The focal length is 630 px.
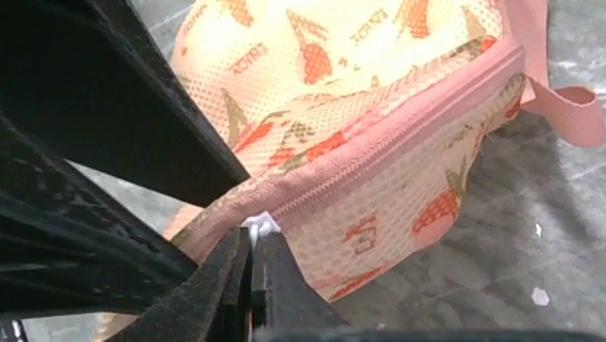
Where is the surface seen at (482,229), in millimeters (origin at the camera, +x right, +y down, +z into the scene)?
(80, 26, 287)

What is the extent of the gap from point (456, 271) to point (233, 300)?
201 mm

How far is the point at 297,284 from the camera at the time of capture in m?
0.105

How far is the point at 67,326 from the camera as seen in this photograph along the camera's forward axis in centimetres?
34.7

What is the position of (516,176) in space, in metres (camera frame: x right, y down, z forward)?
(0.097, 0.003, 0.292)

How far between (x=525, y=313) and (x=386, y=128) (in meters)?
0.150

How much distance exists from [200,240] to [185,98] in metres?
0.035

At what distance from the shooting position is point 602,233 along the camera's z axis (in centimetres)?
26.8

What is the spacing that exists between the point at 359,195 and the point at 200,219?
3.9cm

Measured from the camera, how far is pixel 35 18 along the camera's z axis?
0.135 metres

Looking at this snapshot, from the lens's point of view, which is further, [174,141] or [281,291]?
[174,141]

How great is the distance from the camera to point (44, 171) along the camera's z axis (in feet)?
0.378

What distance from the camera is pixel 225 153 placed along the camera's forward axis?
0.164m

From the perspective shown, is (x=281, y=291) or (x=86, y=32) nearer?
(x=281, y=291)

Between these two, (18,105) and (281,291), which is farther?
(18,105)

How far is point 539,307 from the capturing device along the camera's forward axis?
0.865 feet

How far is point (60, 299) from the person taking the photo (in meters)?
0.148

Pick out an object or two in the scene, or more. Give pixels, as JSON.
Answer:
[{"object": "bag", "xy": [337, 40]}]
